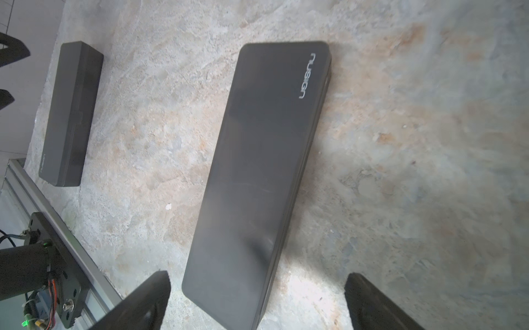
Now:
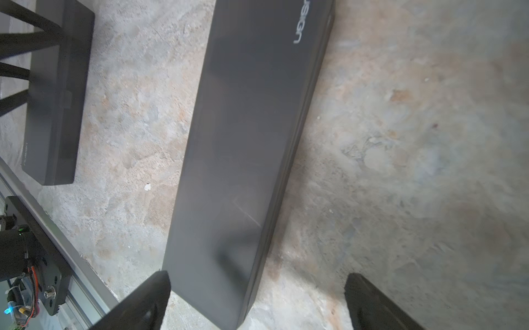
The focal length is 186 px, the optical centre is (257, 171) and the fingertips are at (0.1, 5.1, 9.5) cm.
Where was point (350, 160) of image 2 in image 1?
[347, 188]
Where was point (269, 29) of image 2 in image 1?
[279, 85]
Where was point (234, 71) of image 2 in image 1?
[251, 115]
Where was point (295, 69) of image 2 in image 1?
[300, 117]
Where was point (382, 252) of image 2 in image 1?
[376, 267]
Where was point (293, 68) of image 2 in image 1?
[299, 116]
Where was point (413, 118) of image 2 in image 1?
[396, 156]
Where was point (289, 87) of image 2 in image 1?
[296, 130]
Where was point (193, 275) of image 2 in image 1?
[211, 286]
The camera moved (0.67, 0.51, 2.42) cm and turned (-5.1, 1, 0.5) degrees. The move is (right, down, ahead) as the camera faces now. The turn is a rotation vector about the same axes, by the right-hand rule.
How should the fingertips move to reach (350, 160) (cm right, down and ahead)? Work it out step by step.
Same point in image 1: (347, 188)
Lens distortion: small, but non-square pixels can throw off triangulation
Depth by eye ≈ 11.1 cm
Right of the camera = (x − centre x) × depth ÷ focal length = (350 − 257) × 11.1 ÷ 186 = 5.5 cm
Down from the camera = (y − centre y) × depth ÷ focal length = (160 − 171) × 11.1 ÷ 186 = -0.7 cm
Offset = (right, down, depth) − fingertips = (5.5, -0.7, 11.1) − (0.1, 5.1, 9.5) = (5.4, -5.8, 1.6) cm
Between the fingers? no
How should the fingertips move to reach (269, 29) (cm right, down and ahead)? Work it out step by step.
Same point in image 1: (279, 85)
Lens distortion: small
Corrected for the turn = (279, 85) rotated by (5.1, -1, -0.5) degrees = (276, 64)
Parallax in y = 64 − 29 = 35 px
Pixels from centre = 64 − 171 = -107 px
Depth = (focal length × move down − pixels from centre × move ahead) ÷ parallax = (186 × 0.51 − (-107) × 2.42) ÷ 35 = (94.86 − (-258.94)) ÷ 35 = 353.8 ÷ 35 = 10.1 cm
Right of the camera ≈ 0.6 cm
Down from the camera ≈ -7.3 cm
Offset = (right, down, depth) − fingertips = (0.6, -7.3, 10.1) − (0.1, 5.1, 9.5) = (0.5, -12.4, 0.6) cm
Between the fingers? no
